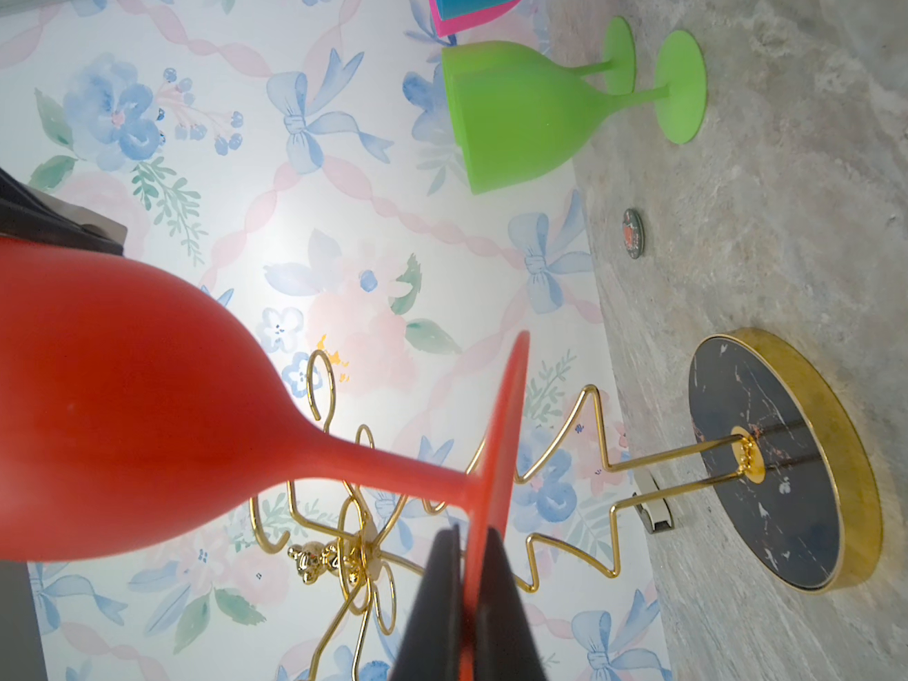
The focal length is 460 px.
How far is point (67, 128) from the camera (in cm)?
69.6
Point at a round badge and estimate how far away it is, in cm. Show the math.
Location: (633, 233)
Edge pixels: (631, 208), (635, 258)
Size in the image = sqrt((635 - 631)**2 + (258 - 208)**2) = 50 px
Real size ~ 4.8 cm
Distance = focal length * real size / size in the image = 460 * 4.8 / 50 = 44.2 cm
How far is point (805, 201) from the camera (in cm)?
24.6
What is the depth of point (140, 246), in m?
0.703
